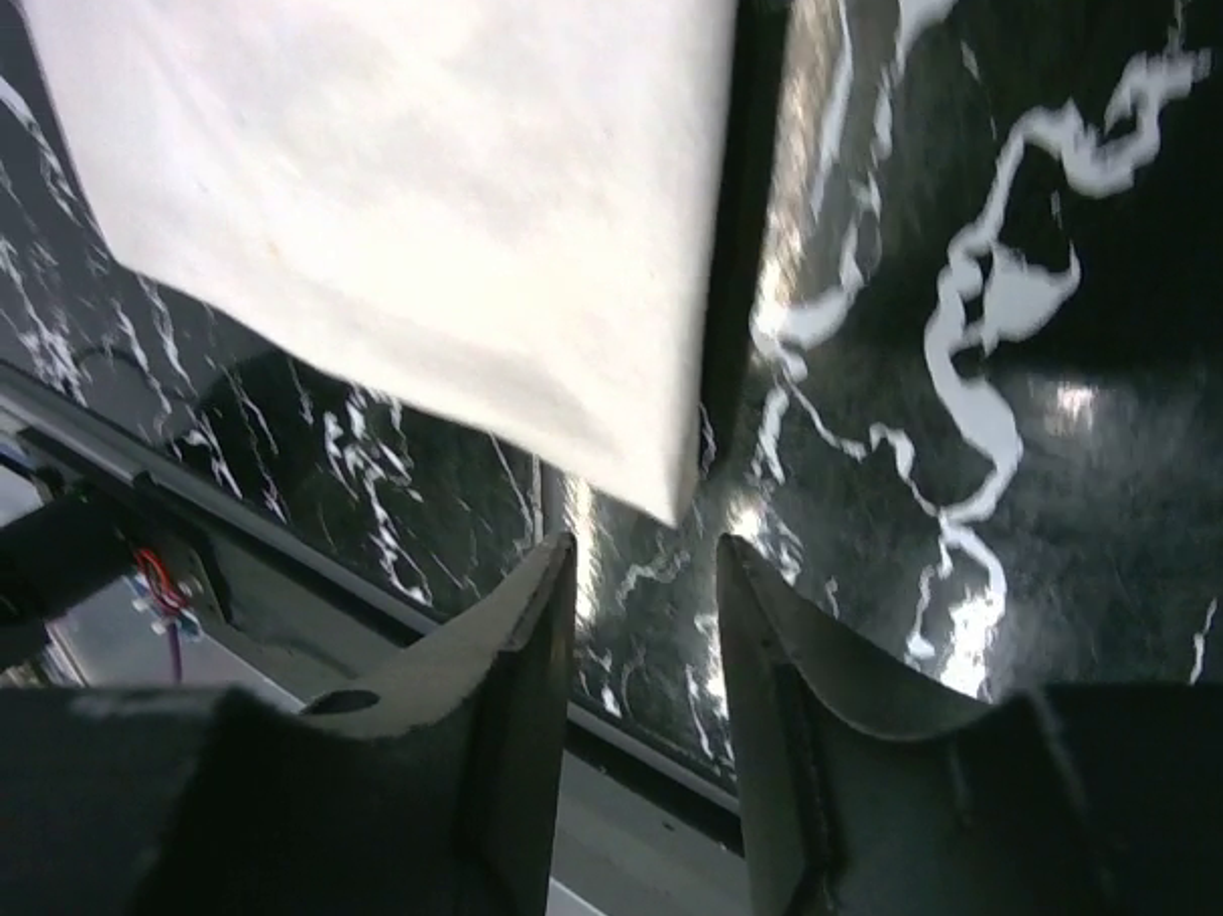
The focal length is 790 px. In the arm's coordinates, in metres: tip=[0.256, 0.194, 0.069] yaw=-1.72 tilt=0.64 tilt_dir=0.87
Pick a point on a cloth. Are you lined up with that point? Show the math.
Cloth: pixel (432, 166)
Where the gripper would land if lowered straight down: (781, 413)
Offset right in the picture ≈ -0.086 m
Offset up in the picture ≈ 0.054 m
Picture right, in the arm's axes = (cos(yaw), sin(yaw)) = (cos(-1.72), sin(-1.72)) = (-0.149, -0.989)
Picture up, in the arm's axes = (-sin(yaw), cos(yaw)) = (0.989, -0.149)
Move = offset right × picture right + offset up × picture up = -0.086 × (-0.149, -0.989) + 0.054 × (0.989, -0.149) = (0.066, 0.077) m
Target = tip + move = (0.256, 0.194) + (0.066, 0.077) = (0.322, 0.271) m
Distance to move = √(0.066² + 0.077²) = 0.101 m
Lined up (within 0.02 m)? 0.101 ≥ 0.02, so no
